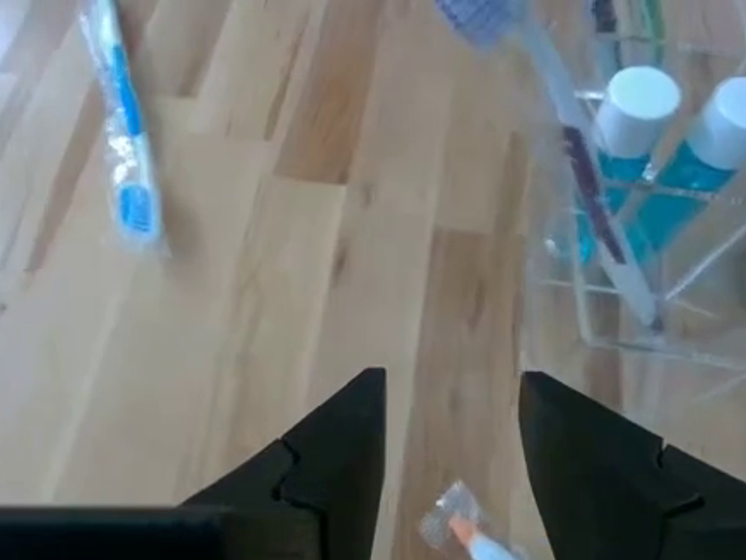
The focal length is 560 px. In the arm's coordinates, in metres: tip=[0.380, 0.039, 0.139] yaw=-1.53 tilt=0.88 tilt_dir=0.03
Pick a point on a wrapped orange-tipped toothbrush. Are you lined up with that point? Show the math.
Wrapped orange-tipped toothbrush: pixel (491, 557)
Where the gripper would land, going straight down: (430, 518)
Error right in the picture: about 0.023 m
Error up in the picture: about -0.014 m
Picture right, in the arm's axes = (cos(yaw), sin(yaw)) = (cos(-1.53), sin(-1.53)) = (0.041, -0.999)
Picture up, in the arm's axes = (-sin(yaw), cos(yaw)) = (0.999, 0.041)
Move = error right * picture right + error up * picture up = 0.023 * (0.041, -0.999) + (-0.014) * (0.999, 0.041) = (-0.013, -0.024) m
Target = tip + move = (0.380, 0.039) + (-0.013, -0.024) = (0.367, 0.015) m
Length of the move = sqrt((-0.013)^2 + (-0.024)^2) = 0.027 m
Lined up (within 0.02 m)? 0.027 >= 0.02, so no
